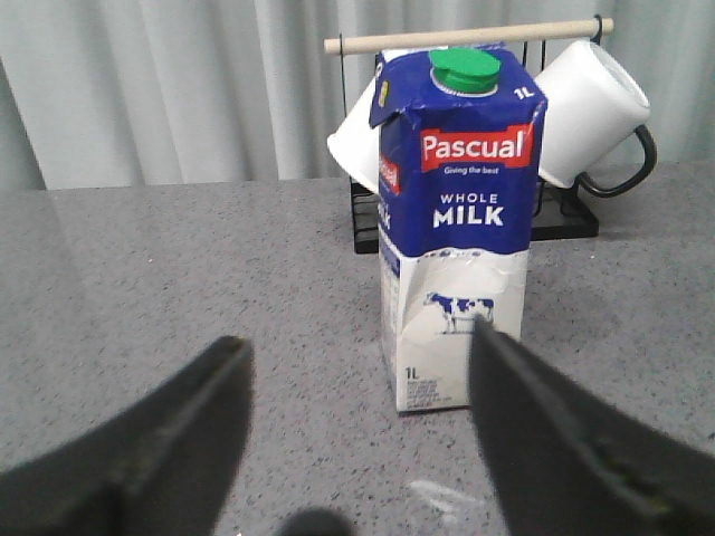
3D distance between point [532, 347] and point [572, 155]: 16.5 cm
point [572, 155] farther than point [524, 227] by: 16.6 cm
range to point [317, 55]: 63.4 cm
